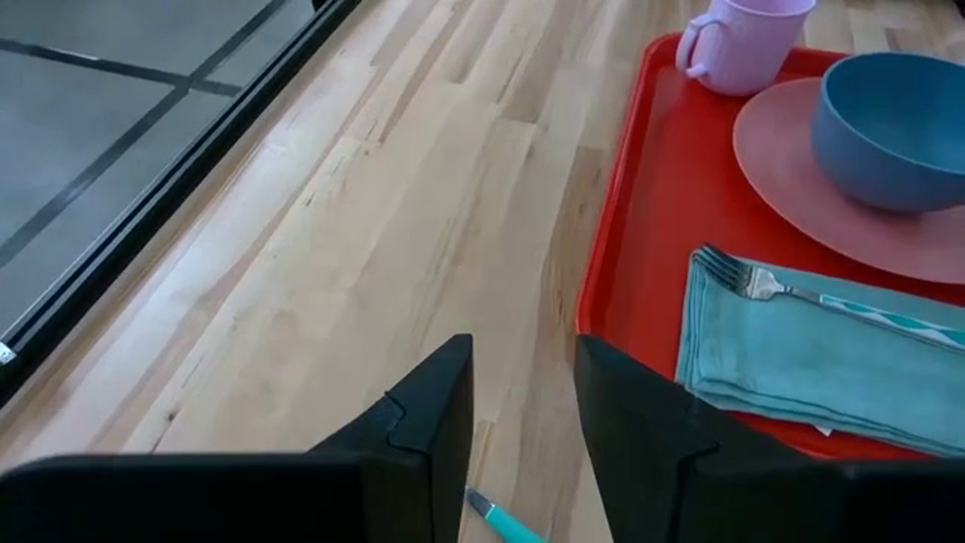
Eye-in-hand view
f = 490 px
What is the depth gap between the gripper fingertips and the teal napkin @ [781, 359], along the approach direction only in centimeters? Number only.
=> 19.0
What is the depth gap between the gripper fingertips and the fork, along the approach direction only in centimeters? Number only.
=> 24.4
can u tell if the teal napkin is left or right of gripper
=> right
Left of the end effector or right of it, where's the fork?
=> right
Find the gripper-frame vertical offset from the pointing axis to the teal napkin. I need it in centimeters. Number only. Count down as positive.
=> 10.9
